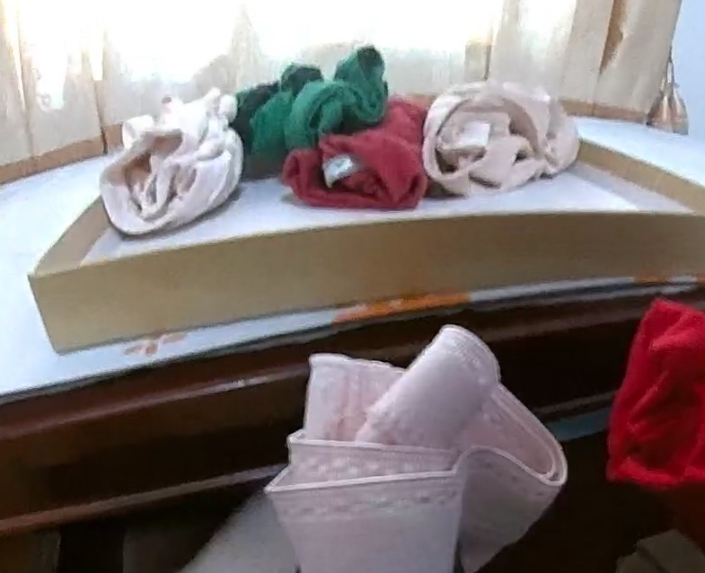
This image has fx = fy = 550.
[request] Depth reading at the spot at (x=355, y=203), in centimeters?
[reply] 26.4cm.
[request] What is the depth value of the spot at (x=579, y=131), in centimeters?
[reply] 56.6cm.
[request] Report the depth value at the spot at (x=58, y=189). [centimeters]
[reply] 44.1cm.
